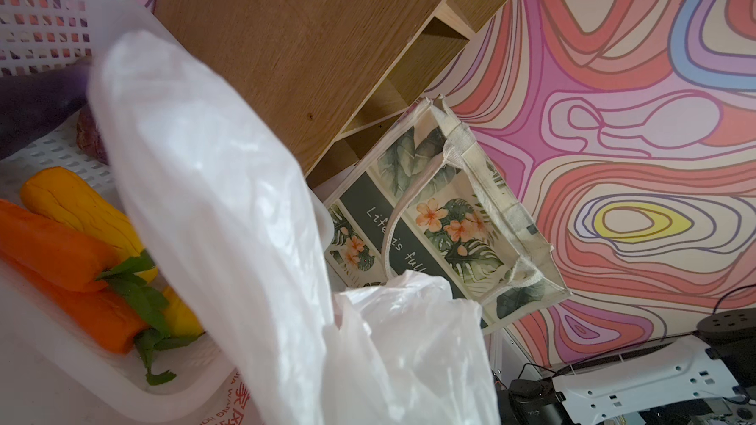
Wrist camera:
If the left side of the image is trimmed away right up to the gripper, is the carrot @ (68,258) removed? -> yes
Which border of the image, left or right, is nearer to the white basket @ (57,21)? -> left
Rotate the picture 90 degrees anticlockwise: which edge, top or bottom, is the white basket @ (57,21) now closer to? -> bottom
